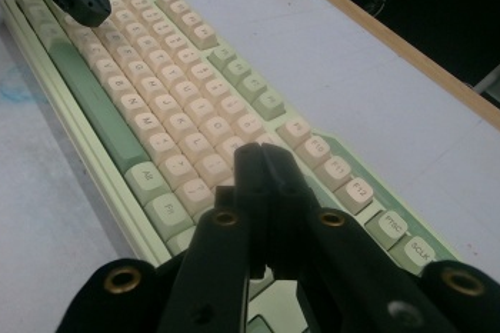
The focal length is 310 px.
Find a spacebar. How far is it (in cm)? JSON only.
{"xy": [119, 140], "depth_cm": 18.1}
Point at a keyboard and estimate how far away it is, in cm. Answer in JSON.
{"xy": [163, 100], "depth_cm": 20.5}
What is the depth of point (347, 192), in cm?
18.7
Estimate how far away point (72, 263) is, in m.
0.162
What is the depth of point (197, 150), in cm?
18.7
